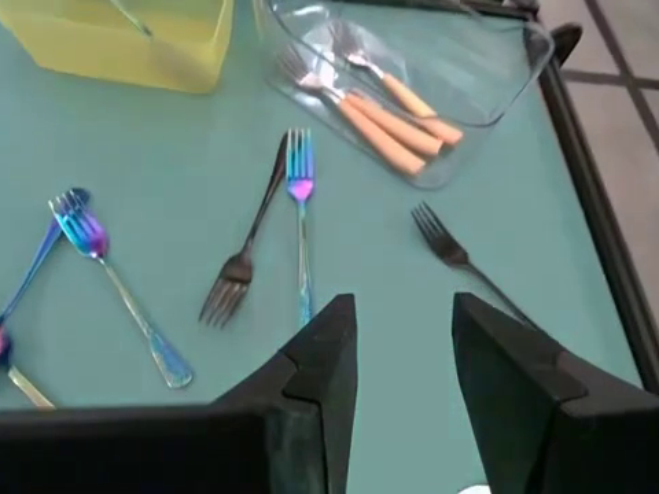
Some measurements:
Question: What depth would a depth sensor at the camera report for the point at (114, 190) (cm)?
Answer: Approximately 39.0 centimetres

Question: How long would a straight line from the point at (505, 251) to the point at (239, 106) be (cm)?
Answer: Approximately 29.6 centimetres

Question: Which is the more faraway one, the point at (172, 332) or the point at (370, 80)?
Answer: The point at (370, 80)

